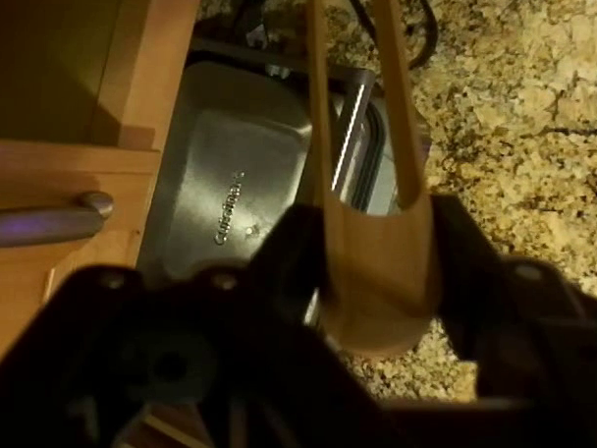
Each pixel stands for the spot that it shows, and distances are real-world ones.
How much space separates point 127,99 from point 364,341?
238mm

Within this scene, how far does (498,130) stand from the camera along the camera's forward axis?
2.715 ft

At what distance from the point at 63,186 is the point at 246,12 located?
627mm

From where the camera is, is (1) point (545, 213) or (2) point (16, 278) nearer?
(2) point (16, 278)

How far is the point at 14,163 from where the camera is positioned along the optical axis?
263 mm

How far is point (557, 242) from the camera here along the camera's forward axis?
807 mm

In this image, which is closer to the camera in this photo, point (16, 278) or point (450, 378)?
point (16, 278)

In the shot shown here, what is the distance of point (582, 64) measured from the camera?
0.788 m

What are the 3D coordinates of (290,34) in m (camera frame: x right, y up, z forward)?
(-0.011, 0.232, 0.874)

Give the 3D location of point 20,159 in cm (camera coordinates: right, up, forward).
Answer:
(-10.5, 2.4, 26.4)

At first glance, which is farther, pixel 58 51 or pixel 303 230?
pixel 58 51

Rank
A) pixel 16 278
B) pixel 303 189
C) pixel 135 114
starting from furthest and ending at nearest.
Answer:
pixel 303 189 > pixel 135 114 > pixel 16 278

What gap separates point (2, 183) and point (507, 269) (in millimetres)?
198

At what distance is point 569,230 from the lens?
2.631 ft

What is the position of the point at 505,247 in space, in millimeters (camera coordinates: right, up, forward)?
(230, -25, 831)

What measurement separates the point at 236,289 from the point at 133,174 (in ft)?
0.723

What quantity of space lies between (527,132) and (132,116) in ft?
1.872

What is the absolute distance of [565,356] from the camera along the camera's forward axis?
0.101 metres

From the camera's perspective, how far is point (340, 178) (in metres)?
0.740

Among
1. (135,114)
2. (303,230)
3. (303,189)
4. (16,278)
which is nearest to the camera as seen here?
(303,230)

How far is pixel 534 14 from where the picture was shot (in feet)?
2.640

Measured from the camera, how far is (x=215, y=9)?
88.4cm

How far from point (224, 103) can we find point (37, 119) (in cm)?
41.9
